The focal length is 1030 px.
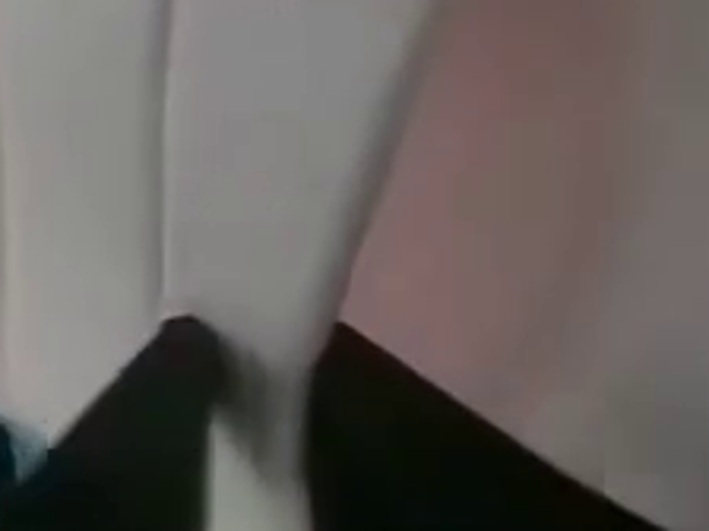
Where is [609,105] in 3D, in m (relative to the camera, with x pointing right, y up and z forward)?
(0.028, 0.019, 0.124)

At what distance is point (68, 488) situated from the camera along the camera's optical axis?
0.07m

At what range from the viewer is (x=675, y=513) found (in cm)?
13.4

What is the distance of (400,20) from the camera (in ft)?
0.29

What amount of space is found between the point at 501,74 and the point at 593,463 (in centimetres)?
5.0

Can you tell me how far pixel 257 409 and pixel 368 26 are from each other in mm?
42

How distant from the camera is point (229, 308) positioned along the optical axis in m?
0.11

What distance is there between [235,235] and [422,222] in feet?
0.13

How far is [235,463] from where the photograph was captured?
0.371 feet

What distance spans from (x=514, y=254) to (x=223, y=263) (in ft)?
0.15

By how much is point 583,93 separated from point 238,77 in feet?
0.15

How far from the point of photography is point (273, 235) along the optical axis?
0.10 metres

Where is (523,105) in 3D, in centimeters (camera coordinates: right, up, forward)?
(2.0, 2.0, 12.9)

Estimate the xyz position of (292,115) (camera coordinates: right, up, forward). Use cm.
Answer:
(-0.6, 1.4, 9.7)

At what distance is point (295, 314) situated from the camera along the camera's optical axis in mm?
102

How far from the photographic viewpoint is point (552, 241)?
134 mm

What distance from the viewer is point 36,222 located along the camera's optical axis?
0.14 metres
